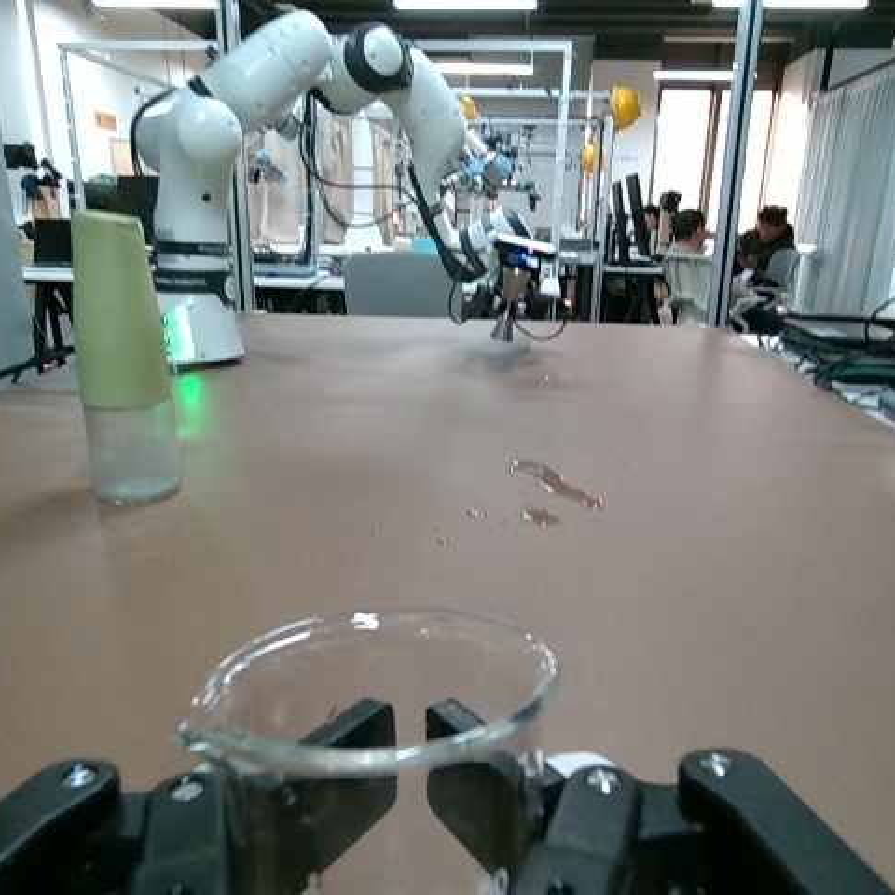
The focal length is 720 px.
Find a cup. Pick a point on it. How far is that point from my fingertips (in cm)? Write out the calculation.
Where the fingertips would meet: pixel (415, 713), depth: about 16.4 cm
Cup: pixel (370, 737), depth: about 13.8 cm
Forward = object depth - fingertip depth = 13.8 - 16.4 = -2.6 cm
Right of the fingertips: about -0.7 cm
Down from the fingertips: about -0.5 cm
Total distance = sqrt(forward^2 + right^2 + down^2) = sqrt((-2.6)^2 + (-0.7)^2 + (-0.5)^2) = 2.7 cm
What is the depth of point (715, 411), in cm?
96.8
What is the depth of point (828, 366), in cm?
122.3
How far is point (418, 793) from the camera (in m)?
0.104
